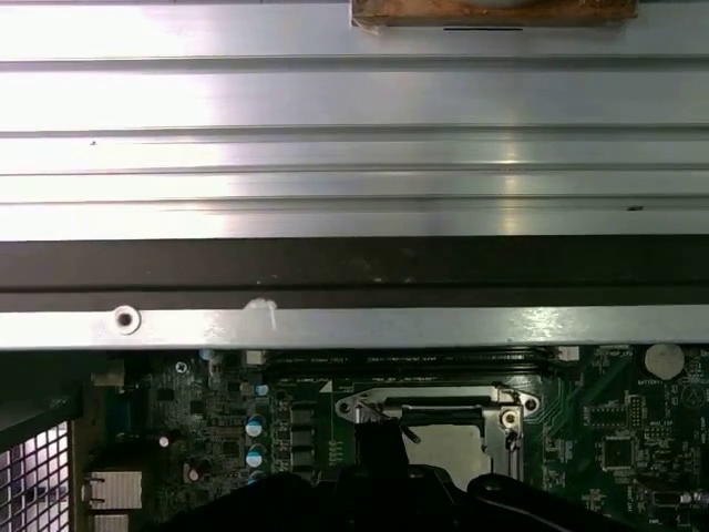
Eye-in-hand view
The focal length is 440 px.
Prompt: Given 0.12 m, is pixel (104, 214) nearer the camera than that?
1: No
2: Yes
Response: 1: No

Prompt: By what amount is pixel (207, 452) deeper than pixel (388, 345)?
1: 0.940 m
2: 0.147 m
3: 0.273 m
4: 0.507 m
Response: 2: 0.147 m

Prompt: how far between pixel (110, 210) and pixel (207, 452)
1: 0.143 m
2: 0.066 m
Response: 1: 0.143 m

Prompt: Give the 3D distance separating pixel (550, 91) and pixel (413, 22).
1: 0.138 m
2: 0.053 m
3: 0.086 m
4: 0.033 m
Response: 3: 0.086 m

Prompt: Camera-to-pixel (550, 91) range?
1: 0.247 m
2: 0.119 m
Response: 1: 0.247 m

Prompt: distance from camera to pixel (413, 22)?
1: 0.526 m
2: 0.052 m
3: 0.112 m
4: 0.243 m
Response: 4: 0.243 m

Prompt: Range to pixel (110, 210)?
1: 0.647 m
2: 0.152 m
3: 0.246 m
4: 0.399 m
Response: 3: 0.246 m

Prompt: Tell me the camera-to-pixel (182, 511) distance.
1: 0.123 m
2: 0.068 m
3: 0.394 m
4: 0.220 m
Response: 4: 0.220 m

